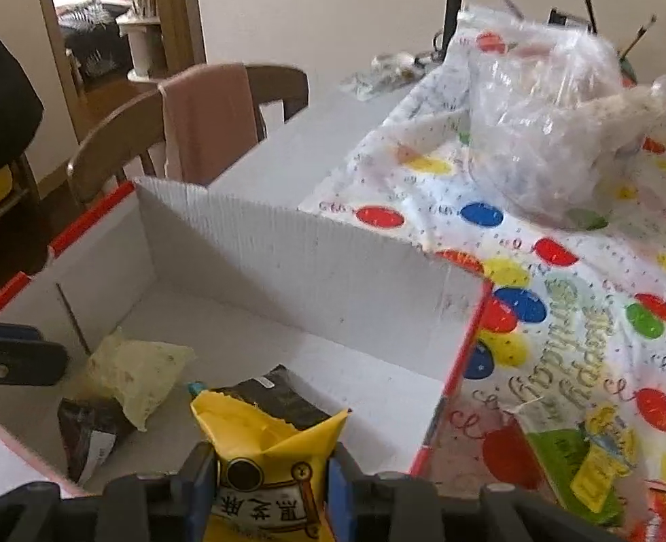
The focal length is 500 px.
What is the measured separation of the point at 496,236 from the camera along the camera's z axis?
500mm

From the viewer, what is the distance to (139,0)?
2.614 m

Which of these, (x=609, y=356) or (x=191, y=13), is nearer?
(x=609, y=356)

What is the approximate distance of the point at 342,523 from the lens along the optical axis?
0.098 meters

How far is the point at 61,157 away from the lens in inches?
78.00

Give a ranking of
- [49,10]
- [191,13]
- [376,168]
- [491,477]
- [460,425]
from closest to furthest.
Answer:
[491,477] < [460,425] < [376,168] < [49,10] < [191,13]

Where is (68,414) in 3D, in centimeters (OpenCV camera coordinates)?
(-16.9, 9.0, 28.4)

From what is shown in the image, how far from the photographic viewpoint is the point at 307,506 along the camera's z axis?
0.125 metres

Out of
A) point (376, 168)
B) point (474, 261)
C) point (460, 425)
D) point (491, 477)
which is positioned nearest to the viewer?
point (491, 477)

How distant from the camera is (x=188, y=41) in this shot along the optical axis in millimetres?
2565

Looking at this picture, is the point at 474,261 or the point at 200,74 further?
the point at 200,74

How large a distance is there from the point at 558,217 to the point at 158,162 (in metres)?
0.601

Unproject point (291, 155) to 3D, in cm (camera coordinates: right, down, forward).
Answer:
(-4.9, -14.4, 61.6)

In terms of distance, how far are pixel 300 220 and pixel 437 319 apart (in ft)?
0.365

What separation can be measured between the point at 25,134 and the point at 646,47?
1.924m

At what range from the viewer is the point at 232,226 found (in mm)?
366

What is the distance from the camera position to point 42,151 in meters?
1.858

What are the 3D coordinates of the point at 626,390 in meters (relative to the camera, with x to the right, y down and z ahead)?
(0.244, 0.088, 0.358)

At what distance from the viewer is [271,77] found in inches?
32.05

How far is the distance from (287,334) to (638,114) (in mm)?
412

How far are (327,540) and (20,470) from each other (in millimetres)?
288

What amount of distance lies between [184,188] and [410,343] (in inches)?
7.81

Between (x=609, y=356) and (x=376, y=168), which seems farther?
(x=376, y=168)
